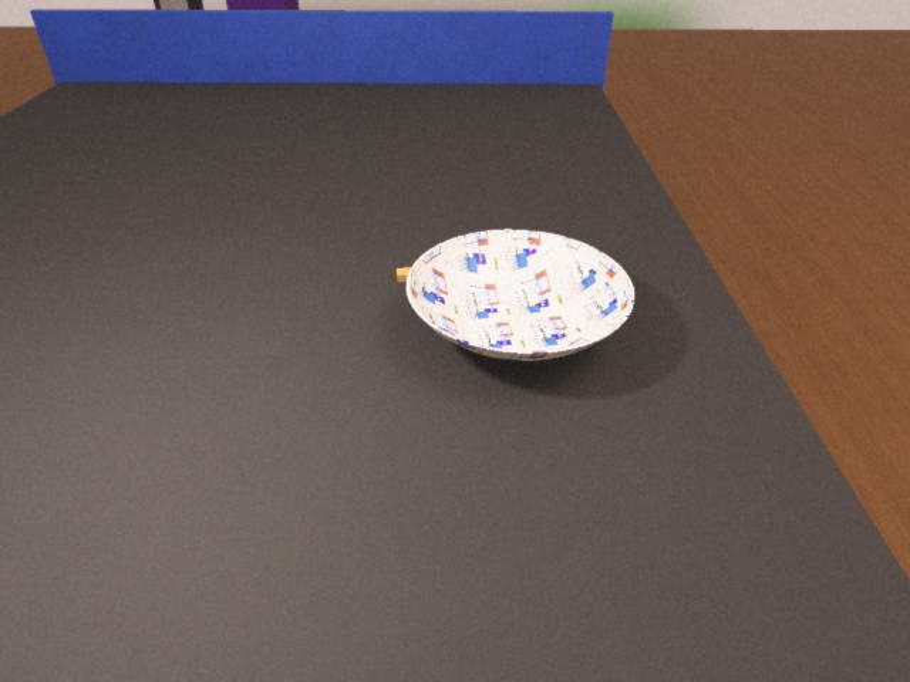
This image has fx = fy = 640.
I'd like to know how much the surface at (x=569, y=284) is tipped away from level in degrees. 38
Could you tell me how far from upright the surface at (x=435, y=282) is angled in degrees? 47
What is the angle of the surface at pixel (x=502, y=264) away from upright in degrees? 51
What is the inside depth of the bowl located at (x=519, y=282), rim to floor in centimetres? 5
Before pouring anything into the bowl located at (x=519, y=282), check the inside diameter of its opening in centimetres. 22
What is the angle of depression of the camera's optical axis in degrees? 38
